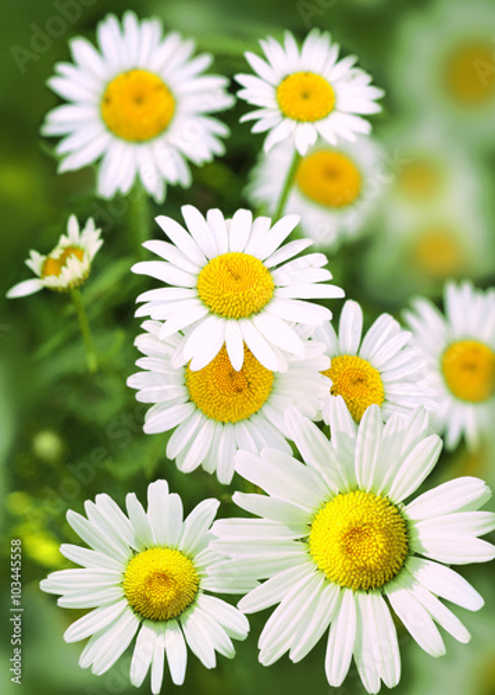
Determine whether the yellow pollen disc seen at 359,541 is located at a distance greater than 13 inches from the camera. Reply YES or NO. NO
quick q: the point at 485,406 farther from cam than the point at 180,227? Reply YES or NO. YES
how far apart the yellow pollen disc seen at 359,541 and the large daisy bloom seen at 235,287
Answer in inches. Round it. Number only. 2
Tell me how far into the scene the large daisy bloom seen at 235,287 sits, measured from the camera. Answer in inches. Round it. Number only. 9
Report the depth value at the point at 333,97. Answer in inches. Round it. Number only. 10
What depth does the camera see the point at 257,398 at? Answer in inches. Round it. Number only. 9
